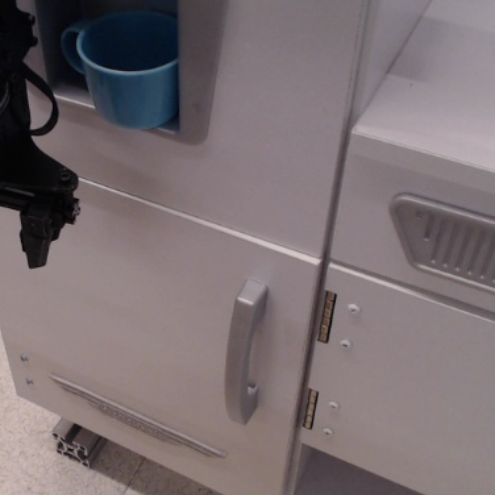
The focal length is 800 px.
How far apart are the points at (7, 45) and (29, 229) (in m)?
0.10
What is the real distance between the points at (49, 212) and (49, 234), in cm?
1.5
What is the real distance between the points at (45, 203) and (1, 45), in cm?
9.2
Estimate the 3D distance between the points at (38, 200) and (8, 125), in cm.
4.0
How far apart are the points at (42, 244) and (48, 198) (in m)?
0.03
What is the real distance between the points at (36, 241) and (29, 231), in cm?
0.8
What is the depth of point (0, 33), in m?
0.34
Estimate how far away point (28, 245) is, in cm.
42.4
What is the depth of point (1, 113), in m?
0.36
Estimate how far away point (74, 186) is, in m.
0.39
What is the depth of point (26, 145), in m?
0.41
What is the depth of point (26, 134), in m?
0.41
